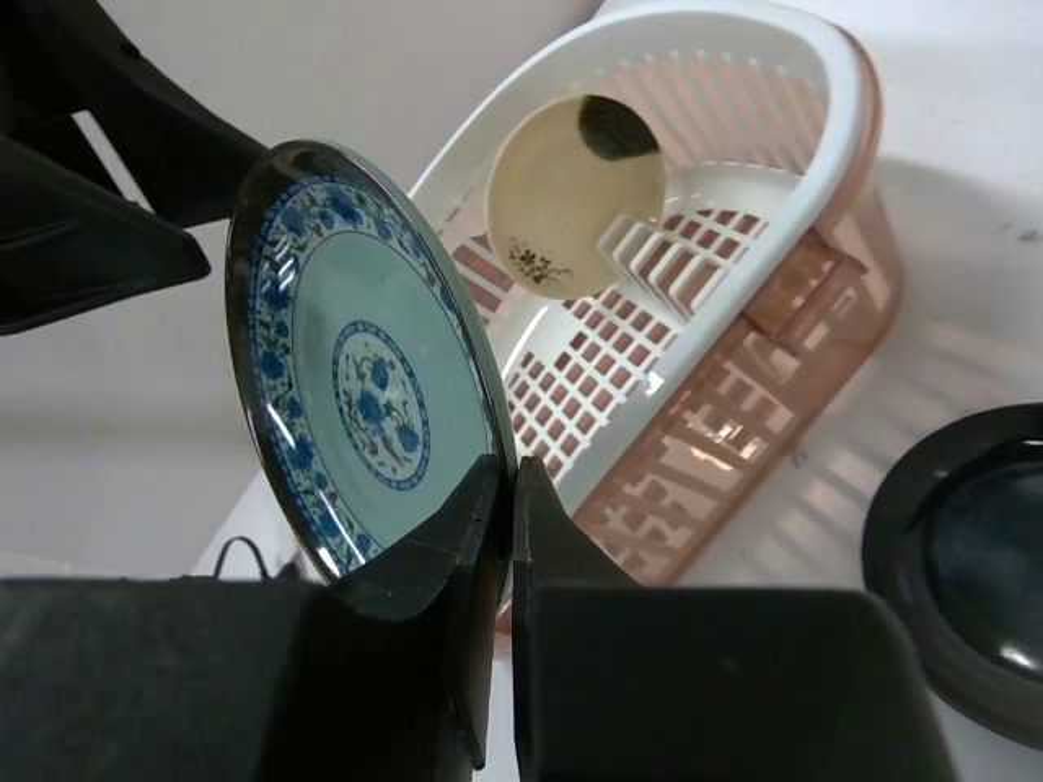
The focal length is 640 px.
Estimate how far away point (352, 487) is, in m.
0.213
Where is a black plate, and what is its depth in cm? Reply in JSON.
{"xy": [954, 525], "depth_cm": 31.0}
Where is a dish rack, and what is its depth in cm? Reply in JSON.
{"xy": [660, 391], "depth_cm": 26.5}
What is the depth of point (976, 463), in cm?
30.9
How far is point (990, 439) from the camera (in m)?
0.308
